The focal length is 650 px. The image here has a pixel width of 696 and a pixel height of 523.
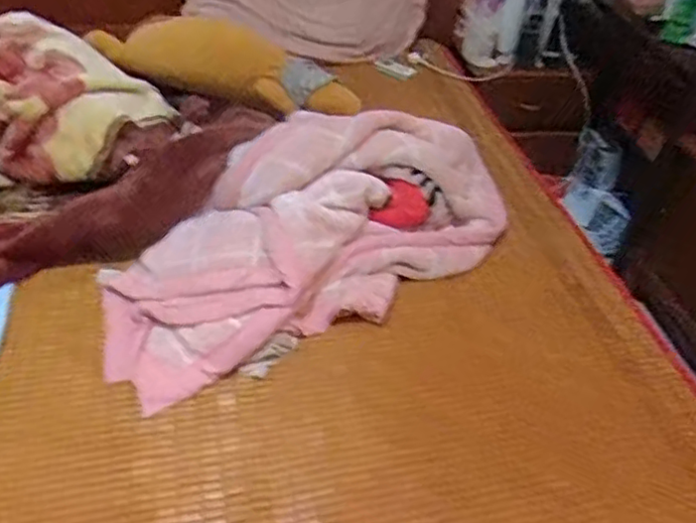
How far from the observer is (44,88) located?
1332 mm

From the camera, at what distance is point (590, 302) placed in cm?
127.6

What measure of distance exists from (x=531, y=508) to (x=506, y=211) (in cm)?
69.6

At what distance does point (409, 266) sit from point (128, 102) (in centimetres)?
77.9

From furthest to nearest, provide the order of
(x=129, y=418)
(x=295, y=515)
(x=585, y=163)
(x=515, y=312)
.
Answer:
(x=585, y=163) > (x=515, y=312) > (x=129, y=418) > (x=295, y=515)

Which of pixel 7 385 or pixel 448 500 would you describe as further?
pixel 7 385

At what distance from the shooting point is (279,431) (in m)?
0.992

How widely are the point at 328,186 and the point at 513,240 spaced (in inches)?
16.91

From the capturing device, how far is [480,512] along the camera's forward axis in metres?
0.925

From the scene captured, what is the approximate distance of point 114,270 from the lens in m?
1.179

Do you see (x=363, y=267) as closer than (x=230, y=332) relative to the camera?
No

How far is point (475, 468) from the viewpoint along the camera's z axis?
0.978m

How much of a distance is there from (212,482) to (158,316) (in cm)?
29.3

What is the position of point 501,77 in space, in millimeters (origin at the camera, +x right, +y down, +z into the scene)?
(549, -655, 2281)

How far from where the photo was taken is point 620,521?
0.947 metres

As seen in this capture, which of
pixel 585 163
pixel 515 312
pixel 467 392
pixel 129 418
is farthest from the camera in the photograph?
pixel 585 163

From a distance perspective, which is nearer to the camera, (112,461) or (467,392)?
(112,461)

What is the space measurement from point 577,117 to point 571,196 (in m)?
0.319

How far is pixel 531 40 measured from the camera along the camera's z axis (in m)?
2.081

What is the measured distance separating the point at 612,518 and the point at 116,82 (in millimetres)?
1330

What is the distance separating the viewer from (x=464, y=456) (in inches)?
38.96

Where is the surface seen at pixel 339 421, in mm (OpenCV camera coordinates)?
(-14, 250, 1023)

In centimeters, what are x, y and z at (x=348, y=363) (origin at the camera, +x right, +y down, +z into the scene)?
(0.2, 17.2, 109.8)
